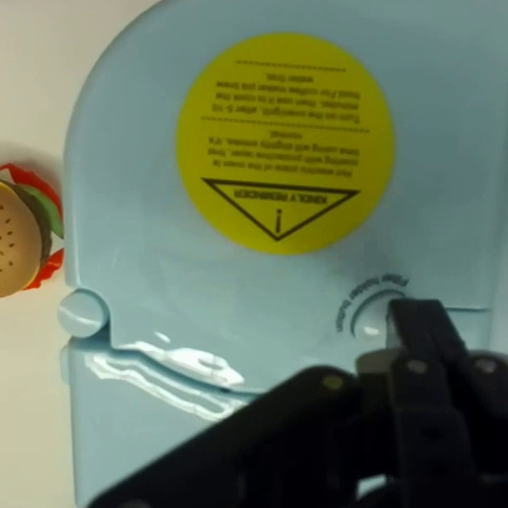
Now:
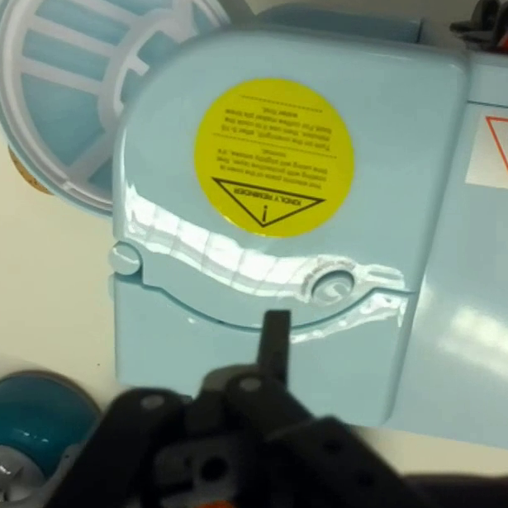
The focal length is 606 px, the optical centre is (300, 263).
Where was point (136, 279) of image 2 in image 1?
[101, 342]
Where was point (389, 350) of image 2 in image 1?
hidden
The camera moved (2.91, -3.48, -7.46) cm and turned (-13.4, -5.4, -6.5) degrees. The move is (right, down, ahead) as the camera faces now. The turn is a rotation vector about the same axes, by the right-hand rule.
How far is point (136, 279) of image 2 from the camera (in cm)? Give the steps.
Match in image 1: (101, 342)
Lens distortion: small
Without the rotation = (101, 342) rotated by (13.4, 5.4, 6.5) degrees = (163, 180)
Parallax in y = 180 - 279 = -99 px
Pixels from centre = 180 - 263 = -83 px
Depth = (focal length · move down - pixels from centre · move ahead) / parallax = (606 · (-3.48) - (-83) · (-7.46)) / (-99) = (-2108.88 - 619.18) / (-99) = -2728.06 / (-99) = 27.6 cm
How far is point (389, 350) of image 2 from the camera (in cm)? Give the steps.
Match in image 1: hidden, so can't triangulate
Depth by eye ≈ 27.6 cm
